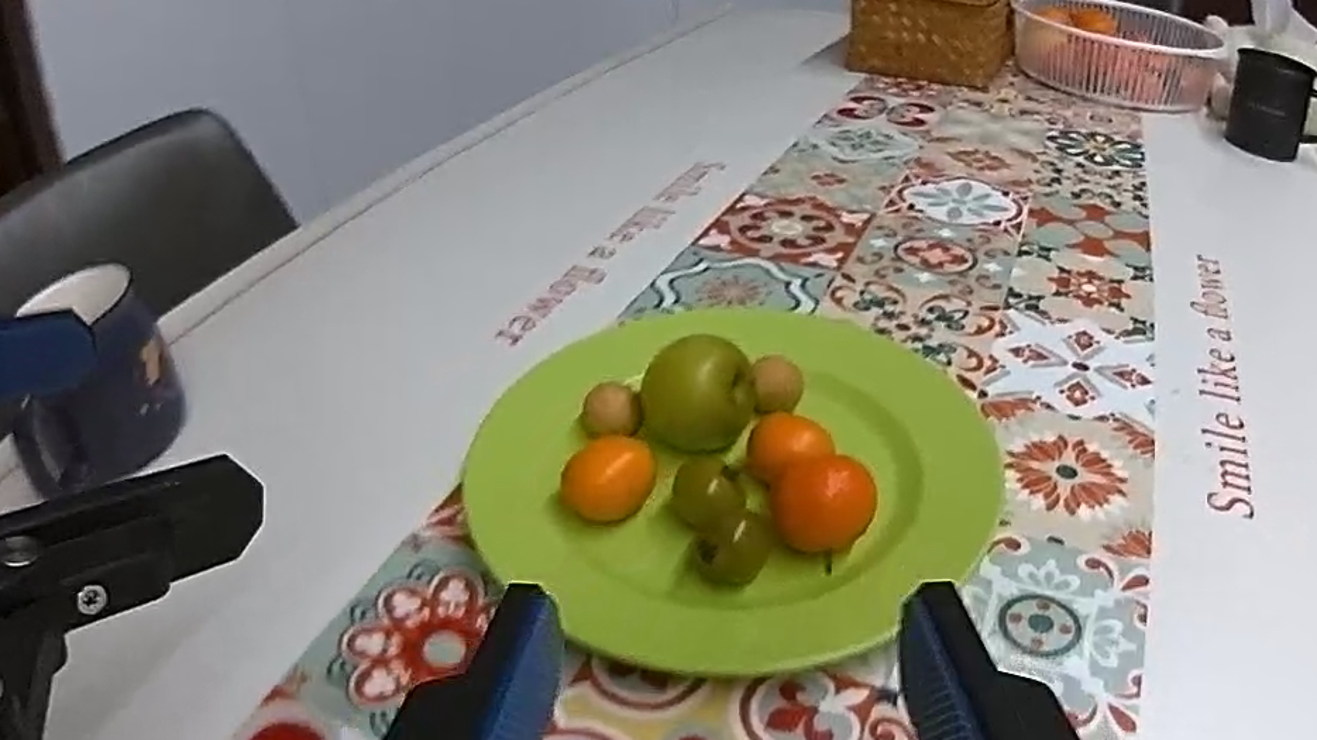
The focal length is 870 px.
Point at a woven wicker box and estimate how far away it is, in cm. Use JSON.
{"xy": [924, 20], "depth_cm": 82.9}
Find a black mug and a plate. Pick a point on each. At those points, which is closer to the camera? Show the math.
Black mug: at (1276, 89), depth ~ 68.9 cm
Plate: at (626, 592), depth ~ 30.4 cm
Compare the depths: 30.4 < 68.9
Closer to the camera: plate
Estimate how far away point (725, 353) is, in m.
0.36
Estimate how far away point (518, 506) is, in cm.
33.5
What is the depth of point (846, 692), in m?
0.28
